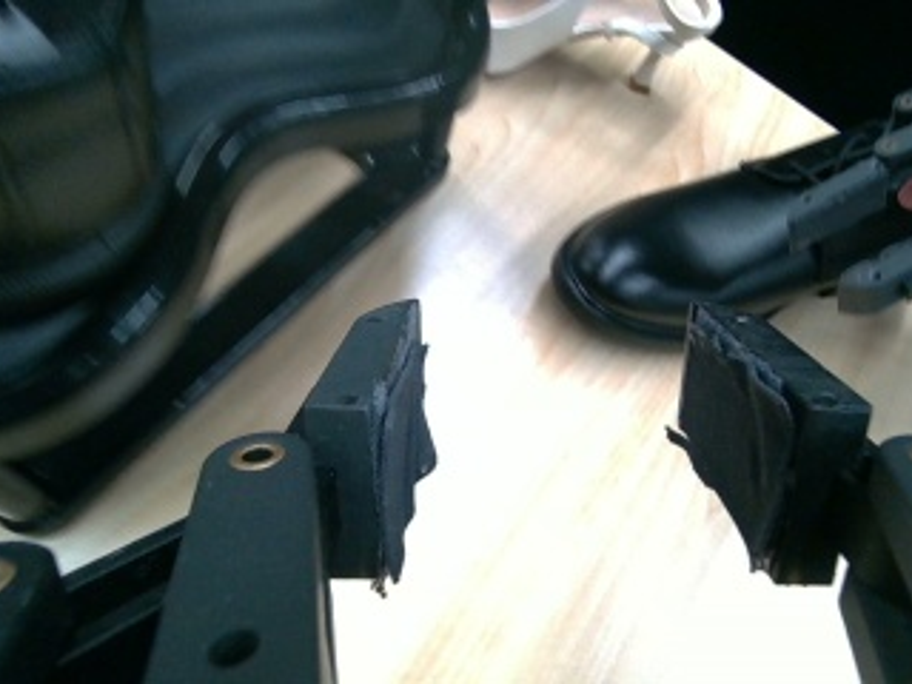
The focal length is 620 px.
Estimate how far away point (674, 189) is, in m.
0.339
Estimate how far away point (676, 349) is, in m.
0.347
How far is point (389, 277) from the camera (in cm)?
32.1
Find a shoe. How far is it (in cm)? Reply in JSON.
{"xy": [679, 249], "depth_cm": 31.0}
